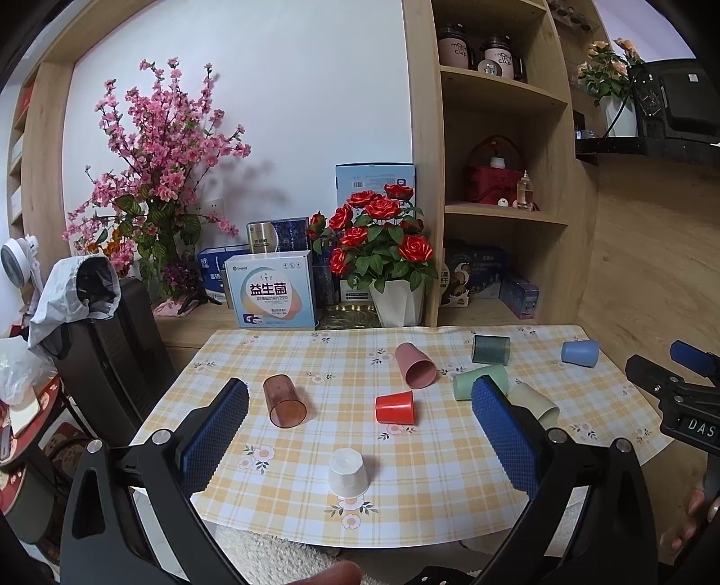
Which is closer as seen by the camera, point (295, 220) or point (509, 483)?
point (509, 483)

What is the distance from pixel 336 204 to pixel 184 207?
1.989 feet

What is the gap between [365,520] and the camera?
29.9 cm

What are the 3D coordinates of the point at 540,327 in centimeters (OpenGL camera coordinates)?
(57.9, -9.2, -74.2)

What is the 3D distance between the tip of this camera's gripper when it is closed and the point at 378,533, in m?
0.324

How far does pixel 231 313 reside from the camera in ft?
3.246

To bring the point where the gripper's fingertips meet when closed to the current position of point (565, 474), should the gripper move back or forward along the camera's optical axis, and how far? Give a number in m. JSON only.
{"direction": "back", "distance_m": 0.082}

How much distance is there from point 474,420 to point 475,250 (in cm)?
67.3

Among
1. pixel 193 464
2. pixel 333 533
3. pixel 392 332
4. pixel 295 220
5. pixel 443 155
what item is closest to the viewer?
pixel 193 464

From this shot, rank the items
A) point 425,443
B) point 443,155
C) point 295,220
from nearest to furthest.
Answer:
point 425,443 < point 443,155 < point 295,220

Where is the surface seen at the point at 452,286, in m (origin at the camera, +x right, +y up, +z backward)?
(0.331, 0.043, -0.940)

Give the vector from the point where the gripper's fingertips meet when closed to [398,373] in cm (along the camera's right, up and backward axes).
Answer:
(9.2, -13.6, -48.5)

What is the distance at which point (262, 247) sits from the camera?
35.15 inches

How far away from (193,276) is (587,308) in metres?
1.489

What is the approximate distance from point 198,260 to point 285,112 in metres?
0.690

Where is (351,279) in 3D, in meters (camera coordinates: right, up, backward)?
(-0.017, 0.052, -0.728)

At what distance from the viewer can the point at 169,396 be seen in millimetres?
520

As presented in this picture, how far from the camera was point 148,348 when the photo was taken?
2.322 feet

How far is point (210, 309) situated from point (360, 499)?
0.963 m

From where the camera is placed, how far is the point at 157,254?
908 mm

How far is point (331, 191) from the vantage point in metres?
0.983

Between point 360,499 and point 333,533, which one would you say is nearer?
point 333,533

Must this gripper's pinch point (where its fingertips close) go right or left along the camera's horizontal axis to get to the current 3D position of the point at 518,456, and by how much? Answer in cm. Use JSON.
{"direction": "right", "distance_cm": 5.2}

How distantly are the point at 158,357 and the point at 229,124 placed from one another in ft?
3.047

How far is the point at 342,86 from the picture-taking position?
81.0 cm

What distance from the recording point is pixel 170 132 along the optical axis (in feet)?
2.458

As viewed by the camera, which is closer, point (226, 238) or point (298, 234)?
point (298, 234)
